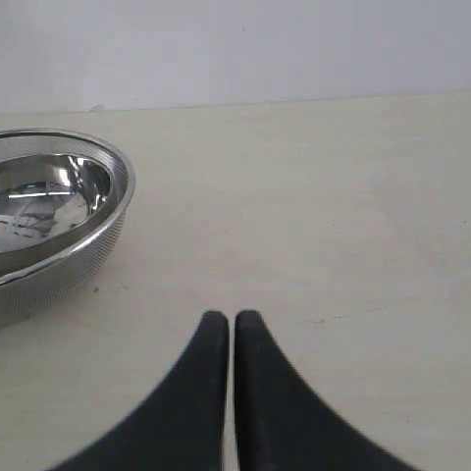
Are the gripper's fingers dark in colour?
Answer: Yes, they are dark.
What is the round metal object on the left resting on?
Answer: It is resting on a light-coloured tabletop.
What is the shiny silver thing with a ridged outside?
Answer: It is a metal bowl.
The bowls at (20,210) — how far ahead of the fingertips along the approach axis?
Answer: Something like 28.1 centimetres.
